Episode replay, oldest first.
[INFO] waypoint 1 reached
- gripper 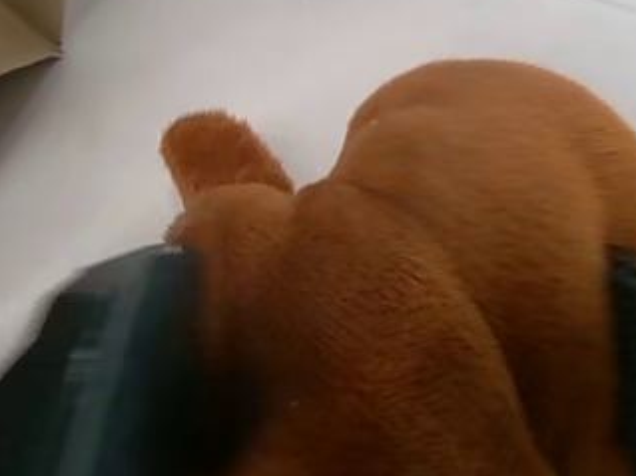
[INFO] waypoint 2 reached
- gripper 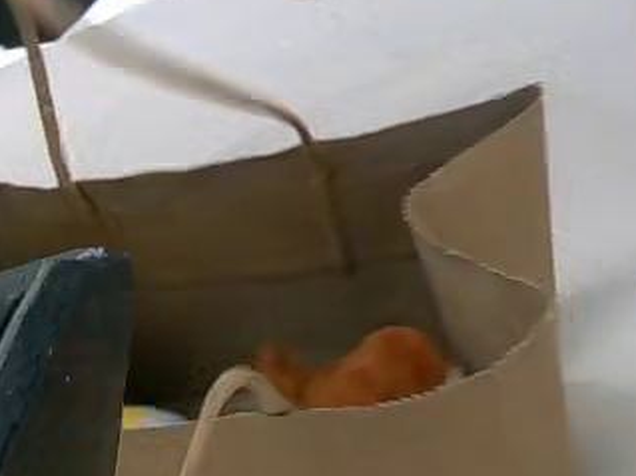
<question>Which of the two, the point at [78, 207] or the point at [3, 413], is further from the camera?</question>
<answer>the point at [78, 207]</answer>
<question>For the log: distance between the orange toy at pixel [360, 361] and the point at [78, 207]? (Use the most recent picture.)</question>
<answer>105 mm</answer>
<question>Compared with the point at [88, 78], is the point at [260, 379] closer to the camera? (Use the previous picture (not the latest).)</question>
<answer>yes</answer>
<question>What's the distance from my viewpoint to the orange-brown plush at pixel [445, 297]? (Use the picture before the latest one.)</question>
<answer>80 mm</answer>
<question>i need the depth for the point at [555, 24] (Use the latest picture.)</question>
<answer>554 mm</answer>
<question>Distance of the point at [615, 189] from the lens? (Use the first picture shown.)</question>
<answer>96 mm</answer>
